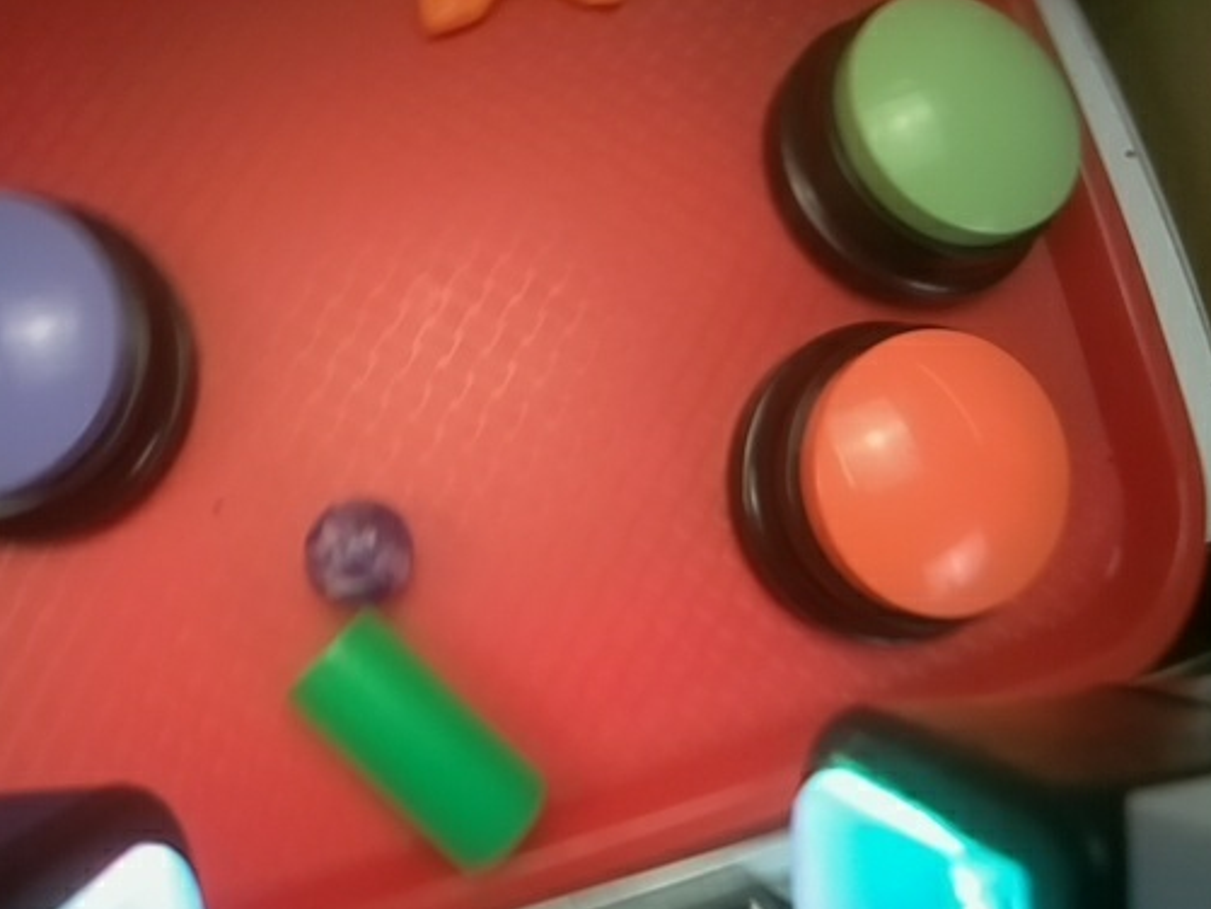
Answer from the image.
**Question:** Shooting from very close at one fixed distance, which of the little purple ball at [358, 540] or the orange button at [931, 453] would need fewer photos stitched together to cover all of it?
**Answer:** the little purple ball

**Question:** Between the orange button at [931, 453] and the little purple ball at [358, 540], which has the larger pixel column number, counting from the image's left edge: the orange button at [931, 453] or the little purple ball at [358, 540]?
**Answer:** the orange button

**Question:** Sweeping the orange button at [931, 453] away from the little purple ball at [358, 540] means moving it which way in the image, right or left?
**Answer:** right

